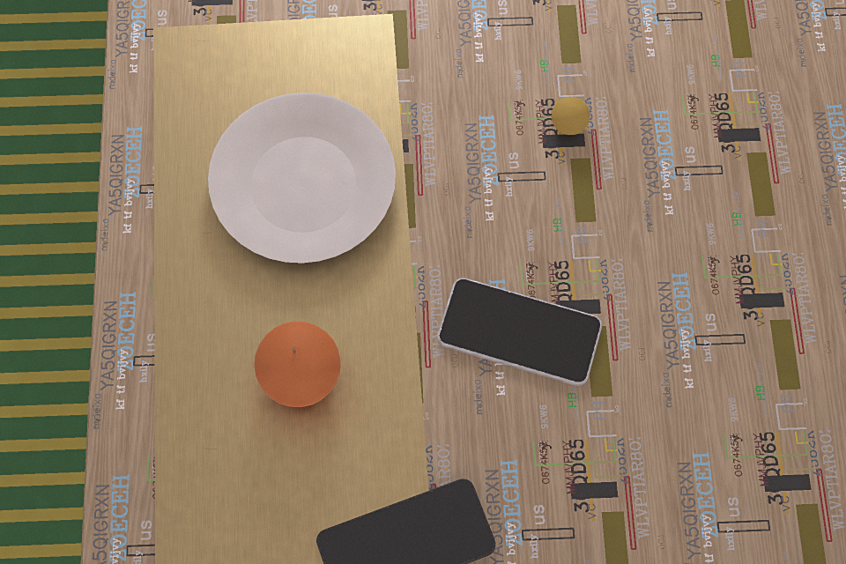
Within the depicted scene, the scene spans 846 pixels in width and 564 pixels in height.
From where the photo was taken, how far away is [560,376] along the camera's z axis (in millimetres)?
1298

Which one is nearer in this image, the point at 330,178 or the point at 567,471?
the point at 567,471

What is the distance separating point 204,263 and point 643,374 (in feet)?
1.49

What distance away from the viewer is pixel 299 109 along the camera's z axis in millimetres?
1386

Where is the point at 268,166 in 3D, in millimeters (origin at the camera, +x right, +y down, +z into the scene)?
(-161, -119, 1376)

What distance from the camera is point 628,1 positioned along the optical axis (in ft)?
4.78

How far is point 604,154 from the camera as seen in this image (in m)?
1.39

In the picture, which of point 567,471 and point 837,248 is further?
point 837,248

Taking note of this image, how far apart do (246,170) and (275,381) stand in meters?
0.25

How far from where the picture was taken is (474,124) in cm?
140.2

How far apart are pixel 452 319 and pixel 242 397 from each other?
0.22m

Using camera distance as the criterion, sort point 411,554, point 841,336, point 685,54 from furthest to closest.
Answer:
point 685,54 → point 841,336 → point 411,554

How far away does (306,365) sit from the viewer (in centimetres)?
122.9

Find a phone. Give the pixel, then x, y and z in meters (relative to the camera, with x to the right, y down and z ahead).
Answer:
[520, 331], at (0.097, 0.049, 1.313)

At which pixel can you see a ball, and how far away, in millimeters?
[570, 115], 1365 millimeters

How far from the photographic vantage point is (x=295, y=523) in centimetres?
125.1

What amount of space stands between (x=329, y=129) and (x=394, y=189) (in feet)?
0.34

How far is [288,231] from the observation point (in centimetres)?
135.1

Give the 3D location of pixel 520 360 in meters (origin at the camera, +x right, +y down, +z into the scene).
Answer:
(0.096, 0.078, 1.303)
